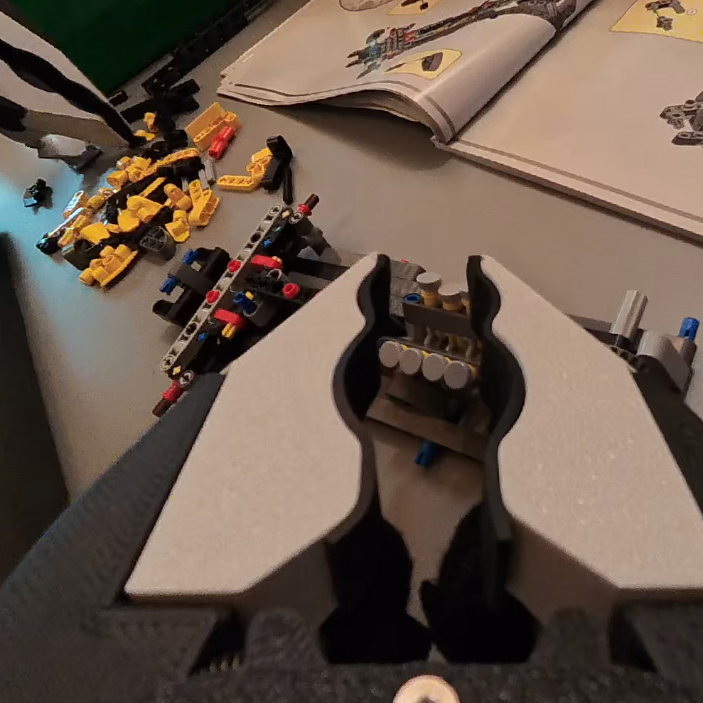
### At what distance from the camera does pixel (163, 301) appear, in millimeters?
Approx. 286 mm

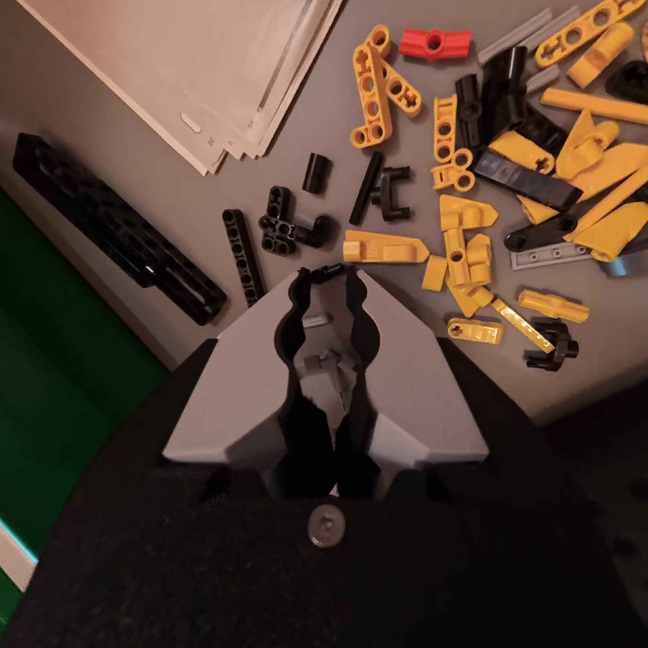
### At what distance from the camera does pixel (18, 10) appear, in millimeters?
Approx. 159 mm

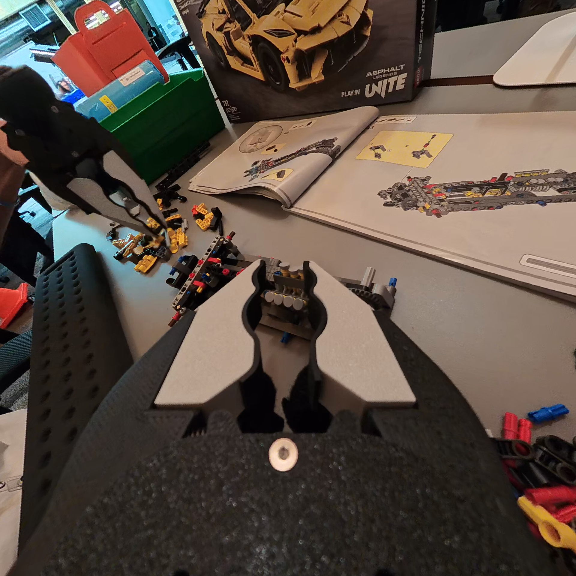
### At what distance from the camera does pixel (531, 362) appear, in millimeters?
Approx. 132 mm

